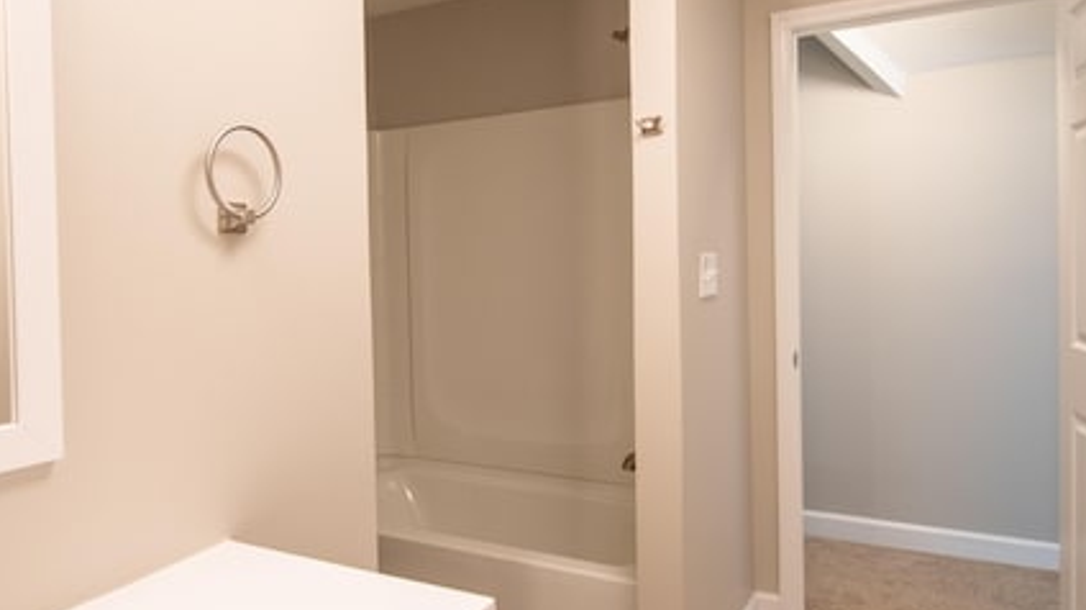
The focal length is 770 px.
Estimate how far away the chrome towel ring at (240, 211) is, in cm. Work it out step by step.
Opposite edges: (241, 124), (241, 236)
Physical size ≈ 18.1 cm
Size in pixels = 236 - 124 = 112 px
Distance = focal length * physical size / size in pixels = 770 * 18.1 / 112 = 124.4 cm
